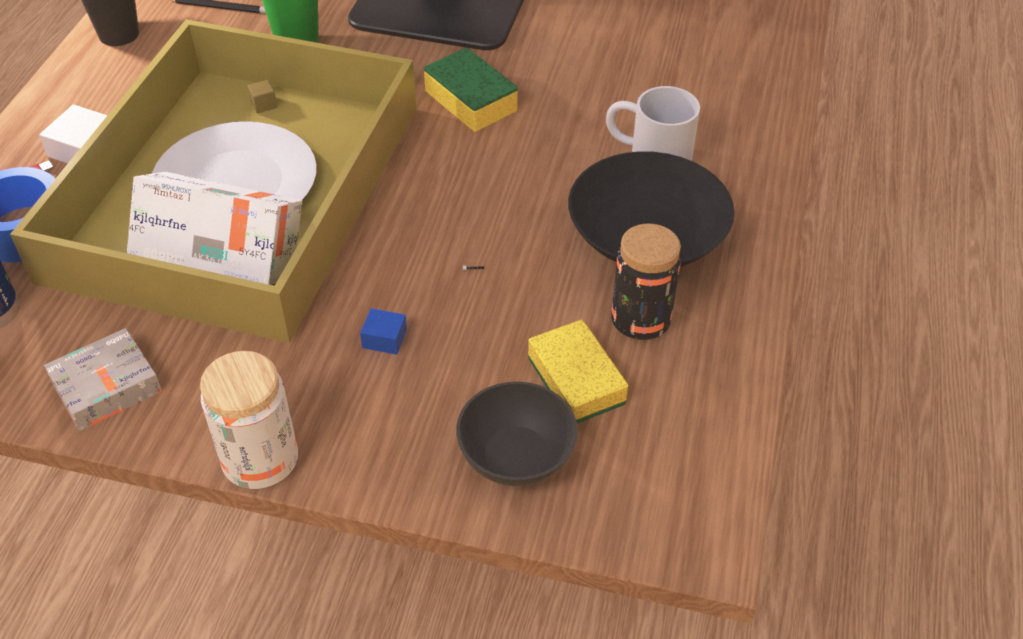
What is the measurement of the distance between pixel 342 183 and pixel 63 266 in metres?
0.303

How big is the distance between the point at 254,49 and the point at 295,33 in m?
0.067

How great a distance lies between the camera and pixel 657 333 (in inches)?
47.48

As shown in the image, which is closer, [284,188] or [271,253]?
[271,253]

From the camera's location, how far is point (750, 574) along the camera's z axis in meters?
1.036

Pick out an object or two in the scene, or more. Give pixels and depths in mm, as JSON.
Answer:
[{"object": "mug", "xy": [662, 111], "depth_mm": 1385}, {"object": "sponge", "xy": [471, 89], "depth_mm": 1432}]

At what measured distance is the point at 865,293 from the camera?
2.373 m

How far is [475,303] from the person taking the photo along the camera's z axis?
1249mm

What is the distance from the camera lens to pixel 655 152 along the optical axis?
1.341 m

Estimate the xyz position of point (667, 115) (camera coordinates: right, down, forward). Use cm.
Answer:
(18.5, -24.2, 138.9)

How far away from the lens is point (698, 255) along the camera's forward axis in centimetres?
123.1

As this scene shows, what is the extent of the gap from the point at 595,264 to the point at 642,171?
5.43 inches

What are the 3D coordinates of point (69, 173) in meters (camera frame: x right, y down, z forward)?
(-0.480, -0.159, 1.274)

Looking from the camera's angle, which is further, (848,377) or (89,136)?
(848,377)

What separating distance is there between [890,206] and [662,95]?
1.343m

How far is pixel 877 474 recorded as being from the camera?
2.081 meters

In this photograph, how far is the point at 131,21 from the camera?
1.538 metres

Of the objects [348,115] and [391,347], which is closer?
[391,347]
